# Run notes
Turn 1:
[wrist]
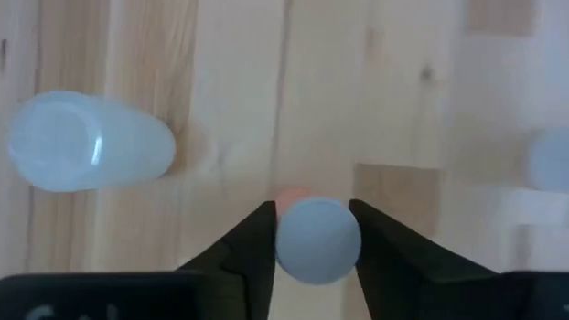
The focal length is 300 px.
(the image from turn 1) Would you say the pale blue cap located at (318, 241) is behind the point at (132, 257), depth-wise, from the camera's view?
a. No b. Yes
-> a
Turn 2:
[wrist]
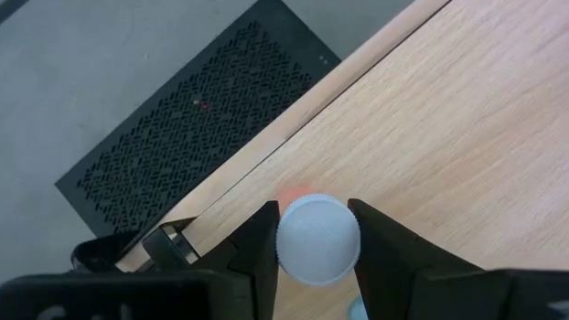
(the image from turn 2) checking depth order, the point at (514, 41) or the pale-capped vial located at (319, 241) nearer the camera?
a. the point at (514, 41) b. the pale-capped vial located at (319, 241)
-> b
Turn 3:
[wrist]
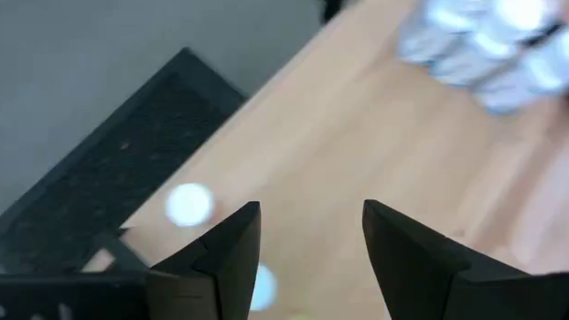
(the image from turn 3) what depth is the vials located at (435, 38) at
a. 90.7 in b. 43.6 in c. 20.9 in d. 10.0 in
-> d
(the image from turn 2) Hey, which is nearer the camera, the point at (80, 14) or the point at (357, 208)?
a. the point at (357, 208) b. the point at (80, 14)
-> a
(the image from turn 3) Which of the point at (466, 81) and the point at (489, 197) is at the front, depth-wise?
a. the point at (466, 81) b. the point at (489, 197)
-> a
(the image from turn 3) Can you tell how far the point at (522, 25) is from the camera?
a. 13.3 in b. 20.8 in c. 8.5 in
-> c
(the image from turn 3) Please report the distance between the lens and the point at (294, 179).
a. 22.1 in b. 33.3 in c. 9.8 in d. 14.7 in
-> c
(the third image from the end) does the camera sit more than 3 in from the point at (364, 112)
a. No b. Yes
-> b
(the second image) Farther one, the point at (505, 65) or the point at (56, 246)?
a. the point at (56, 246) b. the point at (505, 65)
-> a
